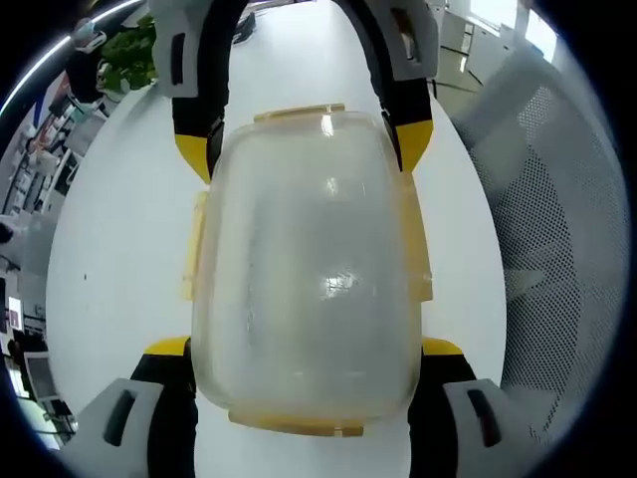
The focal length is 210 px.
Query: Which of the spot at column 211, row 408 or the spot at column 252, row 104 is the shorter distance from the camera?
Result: spot at column 211, row 408
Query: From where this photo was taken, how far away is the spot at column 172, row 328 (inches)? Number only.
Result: 6.5
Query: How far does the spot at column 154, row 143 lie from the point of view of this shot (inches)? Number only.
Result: 10.8
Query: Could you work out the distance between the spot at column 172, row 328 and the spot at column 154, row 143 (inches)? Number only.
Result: 12.8
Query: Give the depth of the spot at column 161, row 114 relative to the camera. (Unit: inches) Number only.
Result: 12.5
